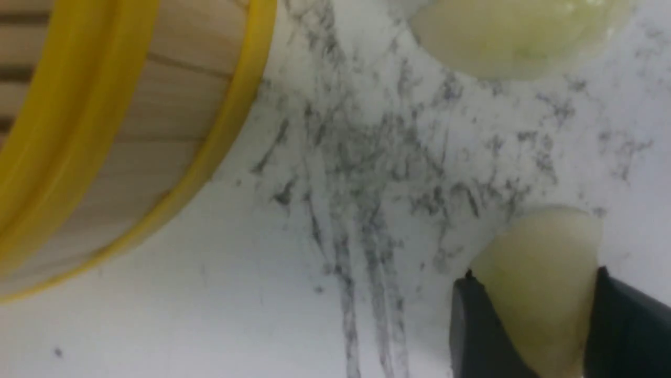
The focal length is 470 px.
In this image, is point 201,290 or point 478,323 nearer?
point 478,323

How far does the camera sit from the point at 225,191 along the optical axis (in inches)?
5.57

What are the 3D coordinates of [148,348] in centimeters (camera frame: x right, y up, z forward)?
(-5.9, -4.8, 15.0)

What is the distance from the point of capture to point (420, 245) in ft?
0.432

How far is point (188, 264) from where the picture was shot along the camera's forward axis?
146 mm

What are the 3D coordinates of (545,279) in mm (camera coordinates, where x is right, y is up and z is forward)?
(52, -20, 118)

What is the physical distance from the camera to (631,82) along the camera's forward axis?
0.390 ft

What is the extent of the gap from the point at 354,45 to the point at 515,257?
70 millimetres

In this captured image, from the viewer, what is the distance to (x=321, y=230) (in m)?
0.137

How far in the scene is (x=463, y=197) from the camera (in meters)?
0.128

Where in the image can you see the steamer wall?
(158, 132)

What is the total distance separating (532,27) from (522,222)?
0.048m

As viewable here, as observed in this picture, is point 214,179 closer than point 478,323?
No

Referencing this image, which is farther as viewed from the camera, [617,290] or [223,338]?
[223,338]

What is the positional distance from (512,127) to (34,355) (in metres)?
0.166

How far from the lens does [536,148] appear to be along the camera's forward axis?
12.4 cm

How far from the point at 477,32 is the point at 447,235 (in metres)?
0.053

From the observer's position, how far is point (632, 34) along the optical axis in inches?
4.63
